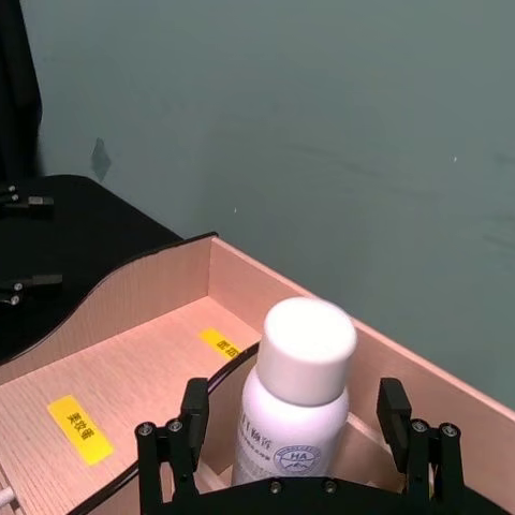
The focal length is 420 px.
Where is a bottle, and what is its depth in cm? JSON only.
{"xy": [294, 401], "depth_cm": 15.2}
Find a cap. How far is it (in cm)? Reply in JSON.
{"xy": [306, 348], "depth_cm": 14.7}
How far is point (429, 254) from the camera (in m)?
0.366
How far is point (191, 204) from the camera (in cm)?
58.5
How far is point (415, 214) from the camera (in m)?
0.364
